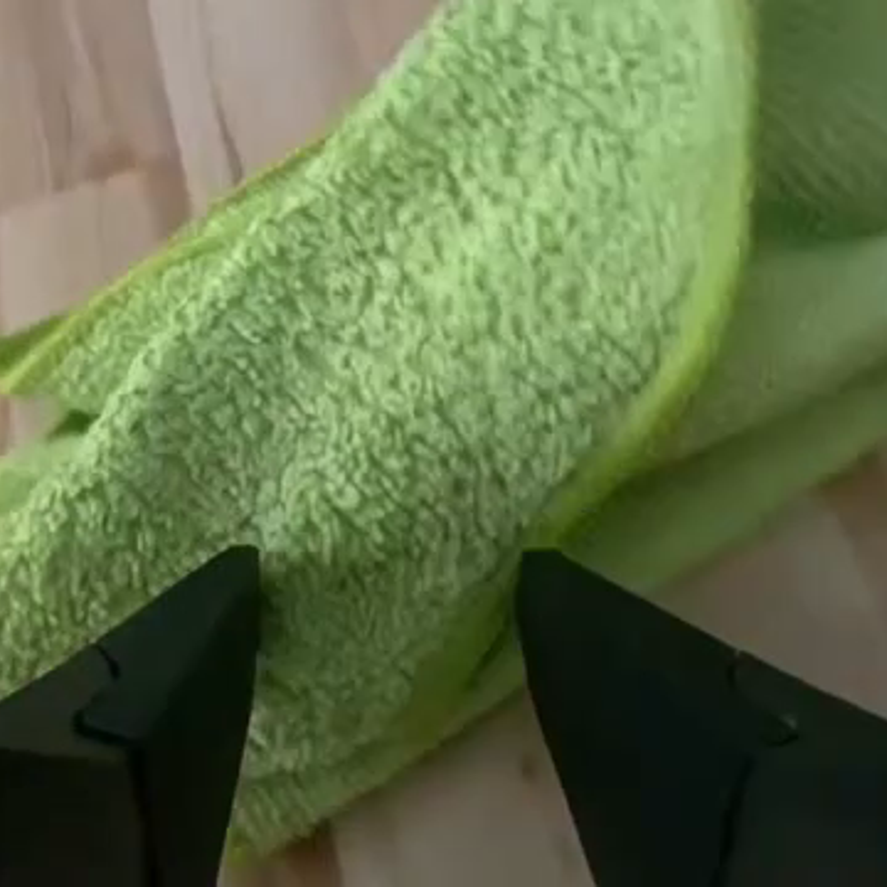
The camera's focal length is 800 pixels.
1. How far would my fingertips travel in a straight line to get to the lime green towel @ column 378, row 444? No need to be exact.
2 cm.
